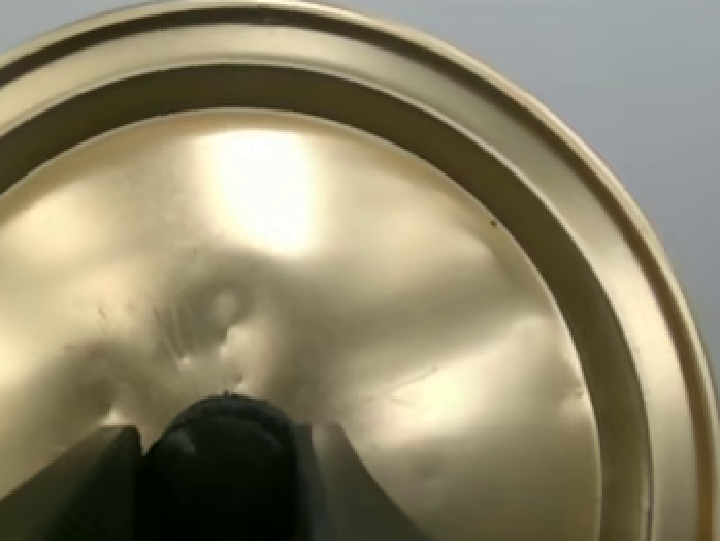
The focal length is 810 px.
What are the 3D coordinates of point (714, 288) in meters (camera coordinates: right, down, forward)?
(0.203, 0.010, 0.474)

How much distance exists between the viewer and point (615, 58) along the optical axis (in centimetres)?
44.2

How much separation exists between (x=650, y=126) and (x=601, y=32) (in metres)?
0.059

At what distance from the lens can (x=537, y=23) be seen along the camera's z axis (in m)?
0.429

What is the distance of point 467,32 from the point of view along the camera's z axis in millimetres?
420

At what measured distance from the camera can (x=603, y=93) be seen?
0.443m

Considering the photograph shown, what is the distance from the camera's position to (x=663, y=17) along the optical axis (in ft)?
1.463

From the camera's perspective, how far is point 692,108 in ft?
1.497

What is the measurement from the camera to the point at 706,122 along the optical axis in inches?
18.09

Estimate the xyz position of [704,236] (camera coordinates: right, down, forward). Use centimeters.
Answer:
(19.5, -2.0, 46.8)

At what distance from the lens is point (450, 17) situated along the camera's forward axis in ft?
1.368

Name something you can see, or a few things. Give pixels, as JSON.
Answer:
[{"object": "lid", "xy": [252, 215]}]
